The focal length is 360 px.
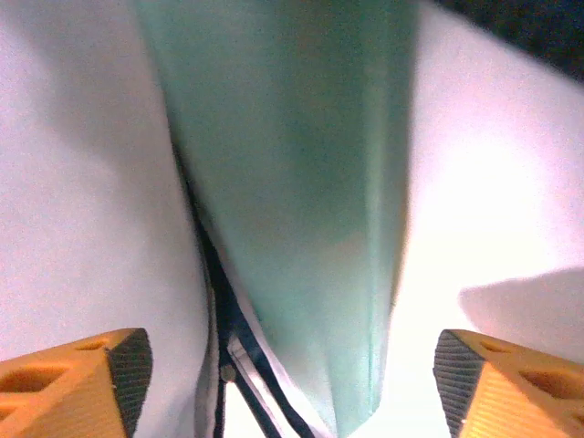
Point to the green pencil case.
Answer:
(292,182)

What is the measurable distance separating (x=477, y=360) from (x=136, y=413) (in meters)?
0.080

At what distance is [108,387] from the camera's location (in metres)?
0.075

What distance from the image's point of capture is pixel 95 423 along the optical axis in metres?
0.071

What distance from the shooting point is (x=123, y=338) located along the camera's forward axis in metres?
0.083

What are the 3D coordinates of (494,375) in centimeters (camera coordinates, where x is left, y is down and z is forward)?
(-3.9, 3.1, 6.9)

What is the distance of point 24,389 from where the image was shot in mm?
72

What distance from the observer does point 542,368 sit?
0.231 ft

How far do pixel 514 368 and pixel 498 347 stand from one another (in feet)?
0.034

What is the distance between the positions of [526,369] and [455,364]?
0.054 feet

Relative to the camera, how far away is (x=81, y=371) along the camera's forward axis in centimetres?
6.9

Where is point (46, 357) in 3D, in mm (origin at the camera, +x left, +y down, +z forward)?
(51, 29, 74)

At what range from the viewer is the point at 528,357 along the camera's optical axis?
74 millimetres

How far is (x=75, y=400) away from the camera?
64 millimetres
